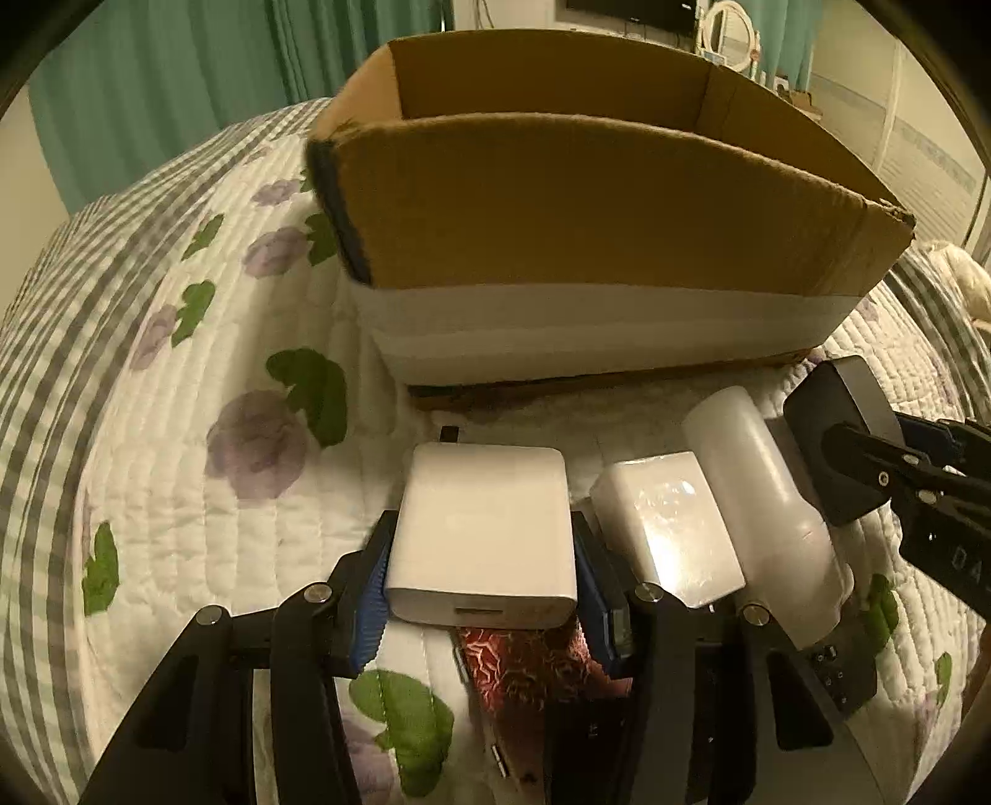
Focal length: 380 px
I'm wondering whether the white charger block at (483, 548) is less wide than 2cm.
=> no
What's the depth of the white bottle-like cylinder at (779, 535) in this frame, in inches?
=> 3.6in
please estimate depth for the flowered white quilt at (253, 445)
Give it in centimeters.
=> 12.0cm
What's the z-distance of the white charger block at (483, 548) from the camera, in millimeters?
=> 92mm
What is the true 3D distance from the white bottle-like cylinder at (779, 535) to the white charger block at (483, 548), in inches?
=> 3.8in
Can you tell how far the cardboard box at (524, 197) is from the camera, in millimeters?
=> 64mm
